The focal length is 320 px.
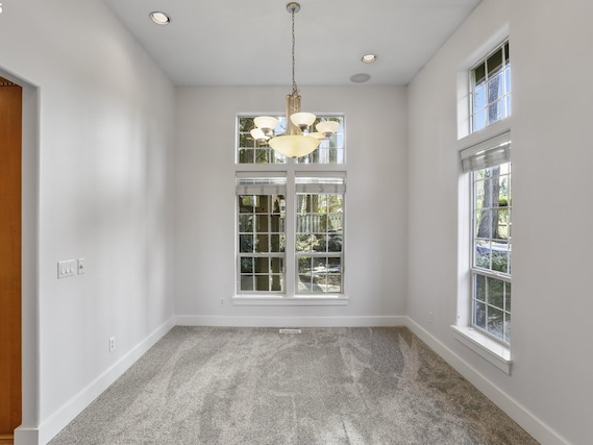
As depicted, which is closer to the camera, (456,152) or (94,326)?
(94,326)

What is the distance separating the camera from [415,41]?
10.7 feet

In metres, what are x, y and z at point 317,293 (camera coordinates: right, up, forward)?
(0.28, -0.98, 4.41)

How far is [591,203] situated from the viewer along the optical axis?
1.73m

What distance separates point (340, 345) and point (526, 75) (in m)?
2.98

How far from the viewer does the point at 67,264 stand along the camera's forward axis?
217cm

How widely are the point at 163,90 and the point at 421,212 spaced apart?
345cm

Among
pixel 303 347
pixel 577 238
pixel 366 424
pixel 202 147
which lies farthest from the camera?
pixel 202 147

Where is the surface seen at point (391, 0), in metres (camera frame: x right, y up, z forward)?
(0.79, 1.84, 2.67)

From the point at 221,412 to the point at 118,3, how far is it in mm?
3376

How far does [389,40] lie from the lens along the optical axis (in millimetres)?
3233

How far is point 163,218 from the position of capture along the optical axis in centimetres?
386

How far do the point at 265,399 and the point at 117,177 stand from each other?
228cm

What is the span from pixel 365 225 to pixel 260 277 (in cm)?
160

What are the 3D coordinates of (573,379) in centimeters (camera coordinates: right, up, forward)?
(156, -89, 184)

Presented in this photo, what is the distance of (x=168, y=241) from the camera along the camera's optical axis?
404 centimetres

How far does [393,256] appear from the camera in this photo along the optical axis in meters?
4.32

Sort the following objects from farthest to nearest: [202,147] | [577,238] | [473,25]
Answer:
[202,147] > [473,25] > [577,238]

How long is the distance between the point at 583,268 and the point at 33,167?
3.26 metres

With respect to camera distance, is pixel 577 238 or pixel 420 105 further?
pixel 420 105

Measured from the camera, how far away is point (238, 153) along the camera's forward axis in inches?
172

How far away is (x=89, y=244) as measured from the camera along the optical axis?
2424mm

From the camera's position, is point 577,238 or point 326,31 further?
point 326,31
